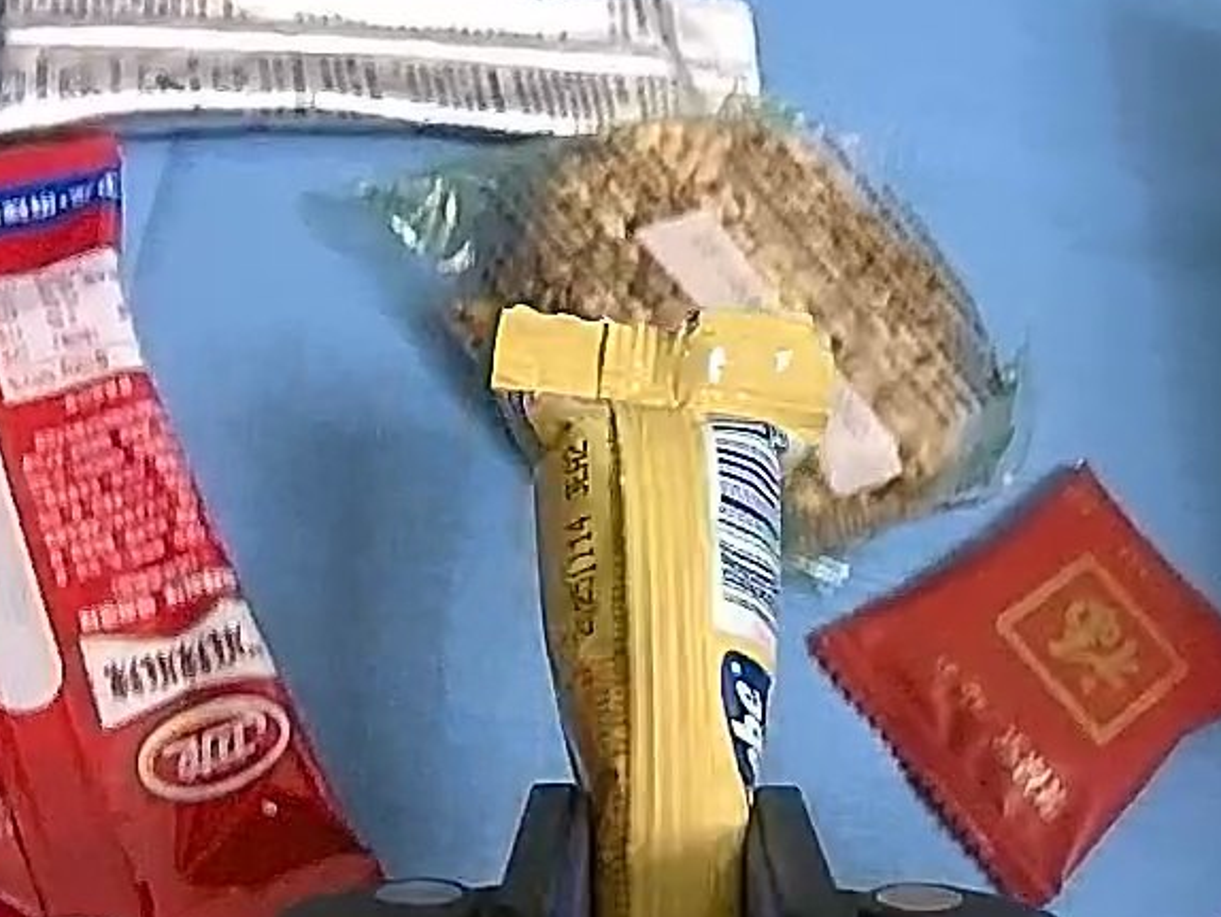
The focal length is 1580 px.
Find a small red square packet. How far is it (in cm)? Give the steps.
Location: (1049, 673)
Opposite edges: (936, 565), (1147, 787)
Span in the image = √((1147 - 936)² + (787 - 565)²) = 306 px
True span ≈ 5.2 cm
Distance from the camera = focal length × true span / span in the image = 1580 × 5.2 / 306 = 26.8 cm
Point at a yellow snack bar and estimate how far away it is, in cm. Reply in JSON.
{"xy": [666, 598], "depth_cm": 15.5}
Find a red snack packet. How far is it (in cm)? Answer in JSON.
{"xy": [18, 513], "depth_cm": 20.8}
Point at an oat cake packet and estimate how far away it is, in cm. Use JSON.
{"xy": [720, 258], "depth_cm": 25.3}
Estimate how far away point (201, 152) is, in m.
0.264
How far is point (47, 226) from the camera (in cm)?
23.5
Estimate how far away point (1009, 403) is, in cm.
27.0
